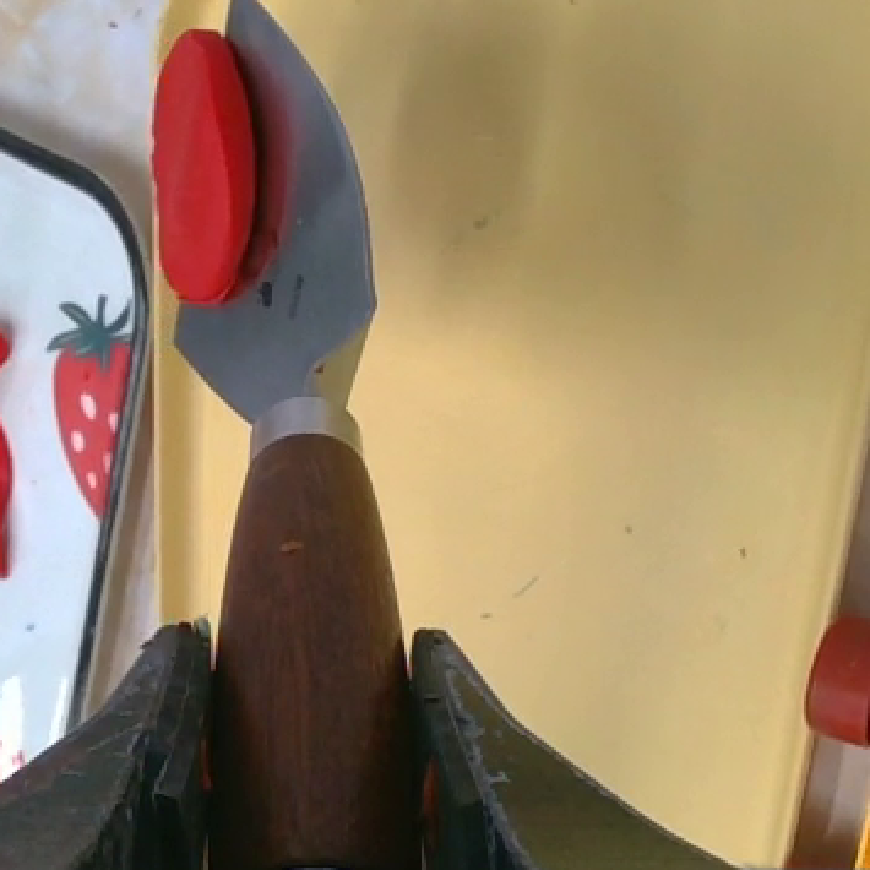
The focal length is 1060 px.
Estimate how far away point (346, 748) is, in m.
0.12
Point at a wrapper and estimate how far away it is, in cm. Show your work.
Location: (202, 133)
Opposite edges: (205, 30), (205, 302)
Size in the image = 302 - 30 = 272 px
True size ~ 5.6 cm
Depth = focal length * true size / size in the image = 1060 * 5.6 / 272 = 21.8 cm
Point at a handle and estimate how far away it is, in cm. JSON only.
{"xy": [307, 569], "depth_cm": 13.8}
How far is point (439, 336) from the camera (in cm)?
29.6
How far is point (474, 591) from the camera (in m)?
0.31
